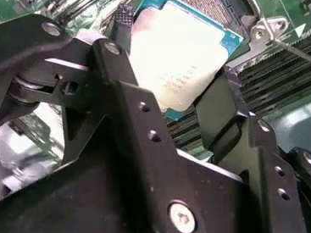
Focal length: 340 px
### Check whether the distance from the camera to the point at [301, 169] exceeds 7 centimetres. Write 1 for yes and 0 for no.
1

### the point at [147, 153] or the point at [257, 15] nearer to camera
That's the point at [147, 153].

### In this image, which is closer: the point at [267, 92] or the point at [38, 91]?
It's the point at [38, 91].

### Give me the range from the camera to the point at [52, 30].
Depth: 10.0 centimetres.

